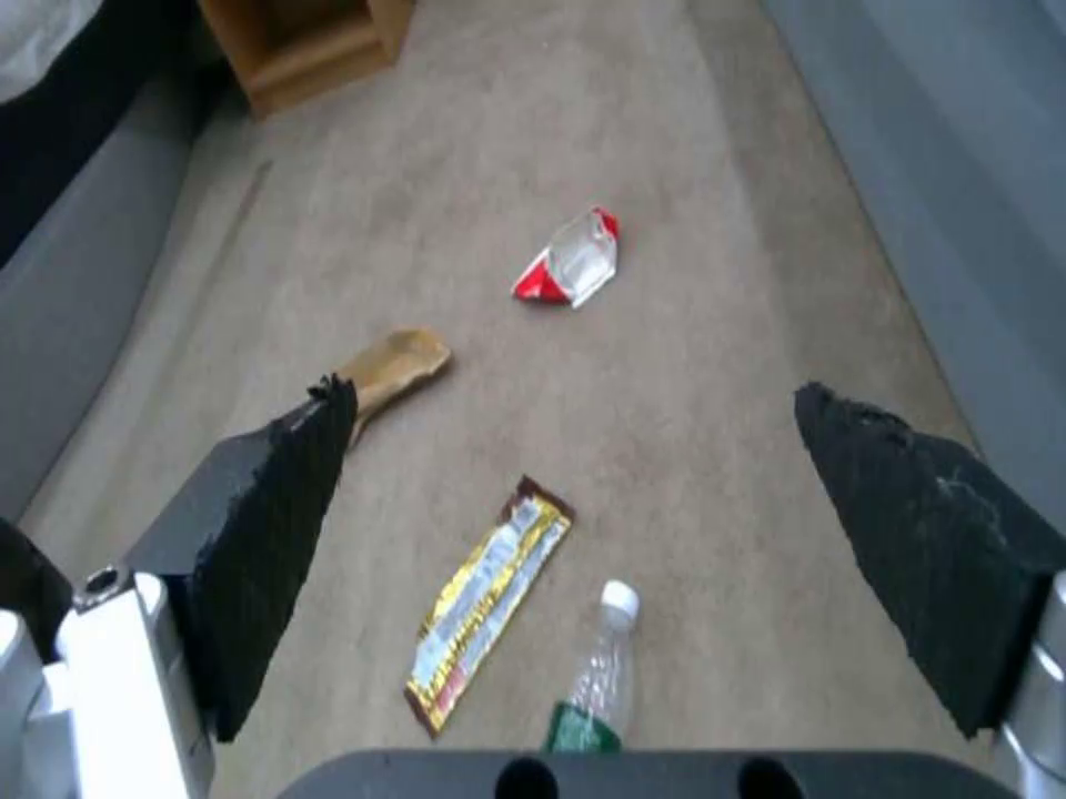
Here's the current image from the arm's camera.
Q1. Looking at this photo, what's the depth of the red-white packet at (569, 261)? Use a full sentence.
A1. The distance between the camera and the red-white packet at (569, 261) comes out to 72.0 cm.

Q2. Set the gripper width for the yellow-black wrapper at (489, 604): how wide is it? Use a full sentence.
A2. A gripper closing on the yellow-black wrapper at (489, 604) needs an opening of about 7.6 cm.

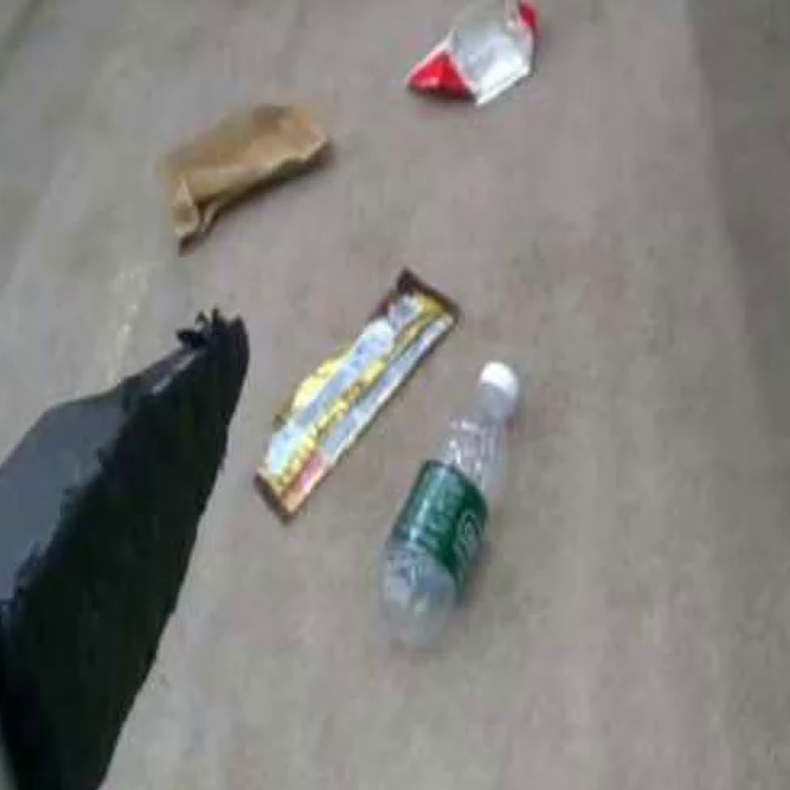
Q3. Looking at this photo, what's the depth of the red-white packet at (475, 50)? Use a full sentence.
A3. The distance between the camera and the red-white packet at (475, 50) comes out to 88.4 cm.

